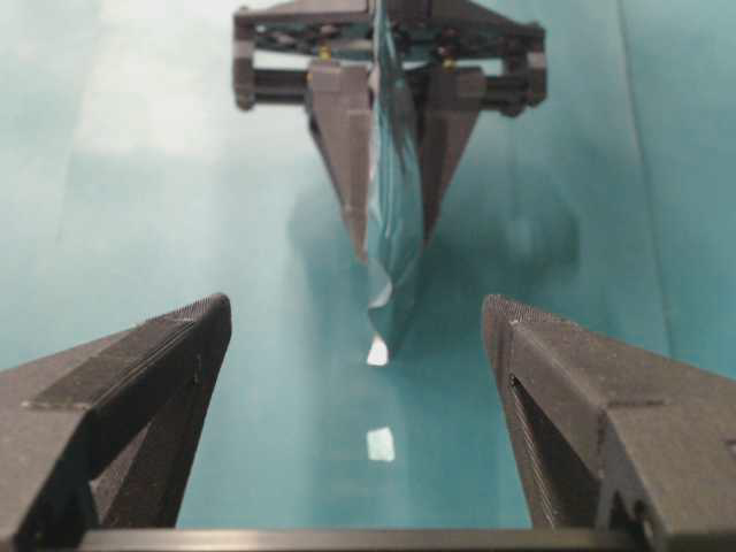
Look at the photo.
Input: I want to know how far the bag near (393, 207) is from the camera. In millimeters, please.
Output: 246 mm
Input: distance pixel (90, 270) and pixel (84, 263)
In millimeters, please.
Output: 6 mm
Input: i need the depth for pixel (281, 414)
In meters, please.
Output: 0.380 m
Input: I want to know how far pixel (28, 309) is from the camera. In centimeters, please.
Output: 39.9 cm
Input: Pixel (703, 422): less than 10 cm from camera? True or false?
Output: True
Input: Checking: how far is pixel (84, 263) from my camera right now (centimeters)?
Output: 41.1 cm
